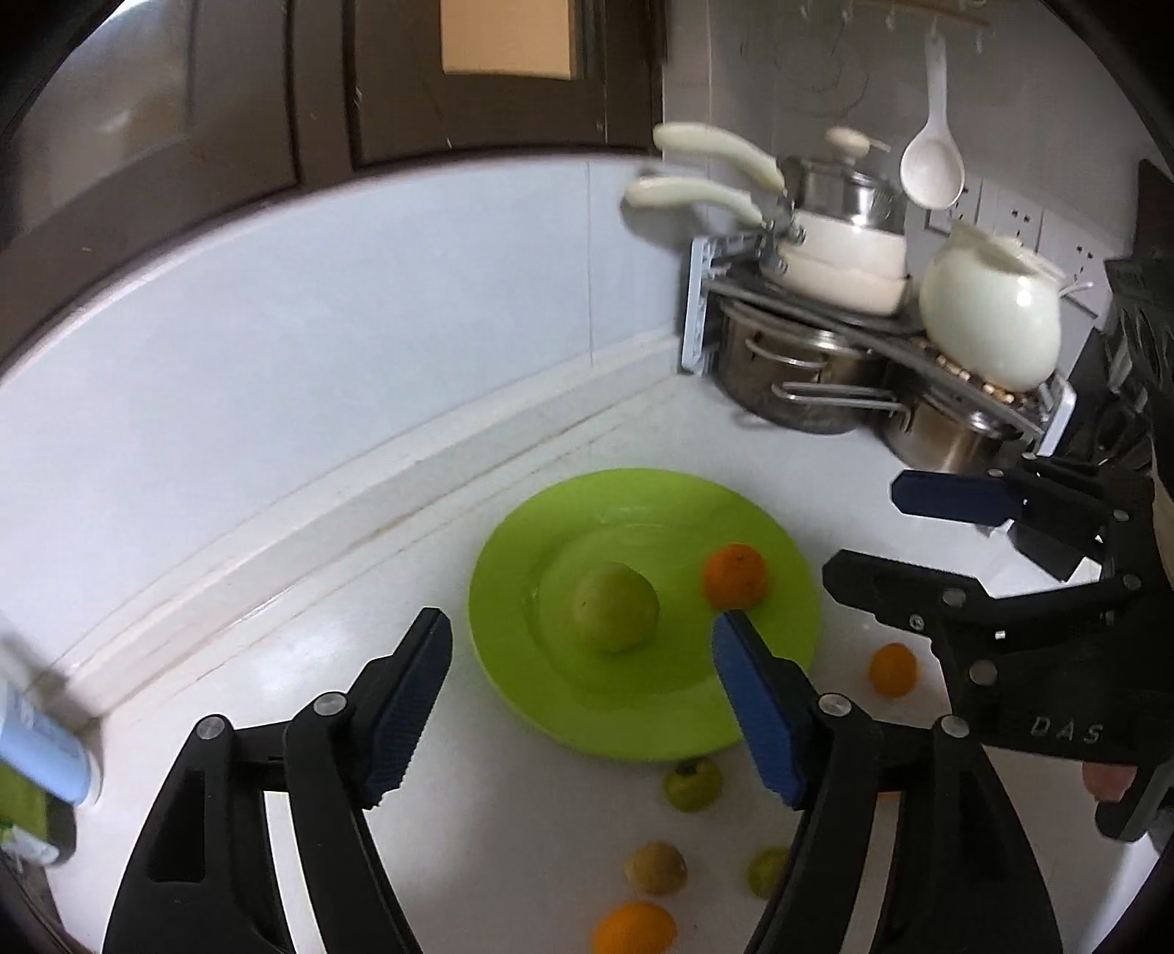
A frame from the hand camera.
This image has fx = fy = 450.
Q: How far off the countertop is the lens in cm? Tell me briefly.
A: The camera is at 24.5 centimetres.
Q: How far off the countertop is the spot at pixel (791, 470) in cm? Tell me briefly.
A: It's 0.0 centimetres up.
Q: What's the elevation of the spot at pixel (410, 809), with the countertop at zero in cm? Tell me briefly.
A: Its height is 0.0 centimetres.
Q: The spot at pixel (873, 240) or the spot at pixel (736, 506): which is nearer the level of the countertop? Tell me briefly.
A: The spot at pixel (736, 506) is lower.
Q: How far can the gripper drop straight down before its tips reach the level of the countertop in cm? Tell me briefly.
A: The tips are 13.2 centimetres up.
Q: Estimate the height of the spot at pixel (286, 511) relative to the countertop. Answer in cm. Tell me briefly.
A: It's 5.5 centimetres up.
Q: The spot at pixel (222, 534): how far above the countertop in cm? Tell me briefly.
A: Its height is 6.5 centimetres.
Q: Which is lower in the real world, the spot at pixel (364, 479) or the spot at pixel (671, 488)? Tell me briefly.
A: It's the spot at pixel (671, 488).
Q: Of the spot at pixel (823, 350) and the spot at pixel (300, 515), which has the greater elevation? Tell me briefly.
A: The spot at pixel (823, 350) is higher.
